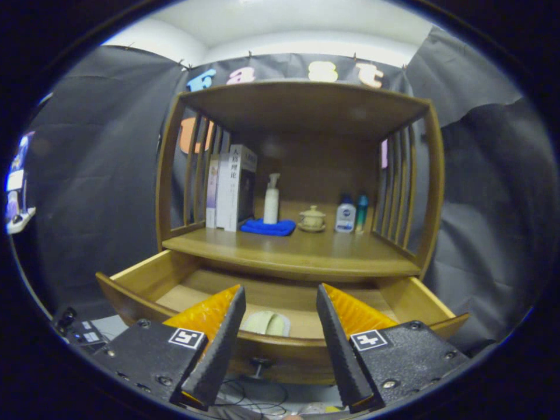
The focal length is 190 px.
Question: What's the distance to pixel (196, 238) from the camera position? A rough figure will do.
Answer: Approx. 16 inches.

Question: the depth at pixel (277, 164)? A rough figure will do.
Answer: Approx. 26 inches.

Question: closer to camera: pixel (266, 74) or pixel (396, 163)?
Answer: Pixel (396, 163).

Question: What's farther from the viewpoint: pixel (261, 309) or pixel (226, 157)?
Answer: Pixel (226, 157).

